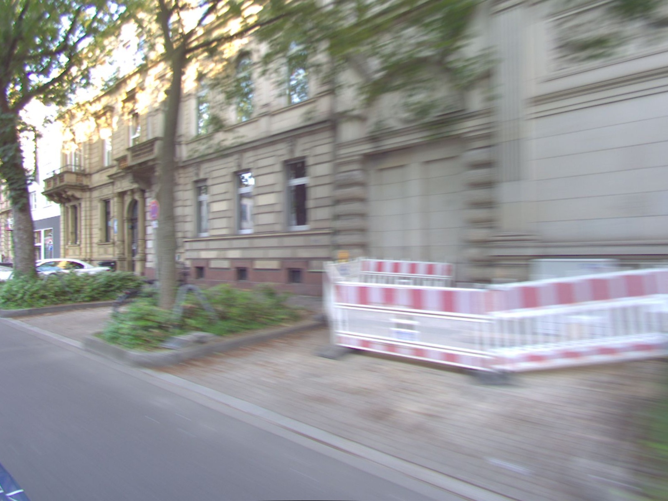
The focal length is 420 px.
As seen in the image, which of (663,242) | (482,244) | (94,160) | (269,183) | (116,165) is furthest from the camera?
(94,160)

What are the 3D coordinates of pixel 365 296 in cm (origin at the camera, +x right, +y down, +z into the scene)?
(43, 61, 575)

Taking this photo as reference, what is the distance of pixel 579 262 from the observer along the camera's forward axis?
24.4ft

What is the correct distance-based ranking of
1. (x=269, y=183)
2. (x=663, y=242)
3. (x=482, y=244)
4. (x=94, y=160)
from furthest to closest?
(x=94, y=160) → (x=269, y=183) → (x=482, y=244) → (x=663, y=242)

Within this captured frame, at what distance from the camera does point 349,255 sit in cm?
1107

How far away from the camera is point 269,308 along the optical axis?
7639 millimetres

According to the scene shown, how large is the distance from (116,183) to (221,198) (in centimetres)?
815

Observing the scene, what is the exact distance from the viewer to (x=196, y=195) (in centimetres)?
1614

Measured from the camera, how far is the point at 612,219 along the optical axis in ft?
25.2

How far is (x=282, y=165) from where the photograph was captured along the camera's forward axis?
42.4 ft

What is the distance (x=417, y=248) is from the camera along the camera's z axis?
1030 cm

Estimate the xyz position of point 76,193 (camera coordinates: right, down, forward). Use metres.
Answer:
(-14.23, -3.08, 22.26)

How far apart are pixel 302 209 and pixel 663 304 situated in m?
14.2

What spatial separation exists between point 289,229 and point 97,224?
14337 millimetres

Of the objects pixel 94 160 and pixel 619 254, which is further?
pixel 94 160

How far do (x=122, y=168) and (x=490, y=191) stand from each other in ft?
55.4

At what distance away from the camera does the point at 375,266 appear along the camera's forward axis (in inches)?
405

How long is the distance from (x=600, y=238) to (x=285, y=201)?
8261 mm

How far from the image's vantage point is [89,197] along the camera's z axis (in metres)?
22.4

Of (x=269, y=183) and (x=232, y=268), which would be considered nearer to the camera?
(x=269, y=183)

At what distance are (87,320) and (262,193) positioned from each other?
20.6 feet

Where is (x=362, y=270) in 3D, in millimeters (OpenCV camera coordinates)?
(673, 479, 10159)

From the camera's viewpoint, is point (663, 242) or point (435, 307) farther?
point (663, 242)
